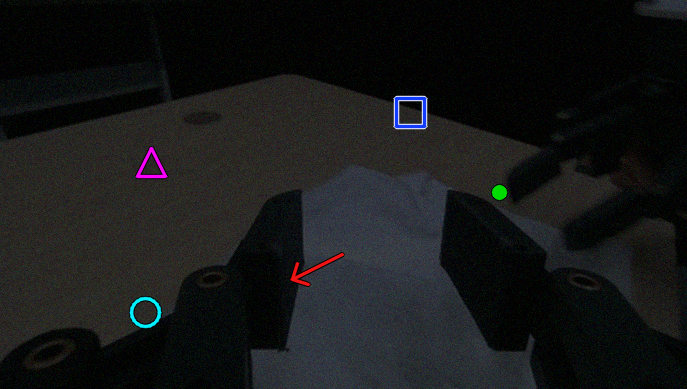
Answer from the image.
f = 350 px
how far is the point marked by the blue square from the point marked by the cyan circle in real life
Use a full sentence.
distance from the point marked by the cyan circle to the point marked by the blue square is roughly 43.7 cm
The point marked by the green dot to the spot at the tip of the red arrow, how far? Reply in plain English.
Straight-line distance, the point marked by the green dot to the spot at the tip of the red arrow: 32.0 cm.
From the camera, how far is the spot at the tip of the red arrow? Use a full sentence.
The image puts the spot at the tip of the red arrow at a depth of 8.9 cm.
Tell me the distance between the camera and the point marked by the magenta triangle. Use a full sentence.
Relative to the camera, the point marked by the magenta triangle sits at a depth of 36.3 cm.
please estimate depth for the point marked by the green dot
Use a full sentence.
Looking through the camera, the point marked by the green dot is about 35.7 cm away.
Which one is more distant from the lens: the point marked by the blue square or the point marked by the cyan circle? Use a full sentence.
Of the point marked by the blue square and the point marked by the cyan circle, the one sitting further away is the point marked by the blue square.
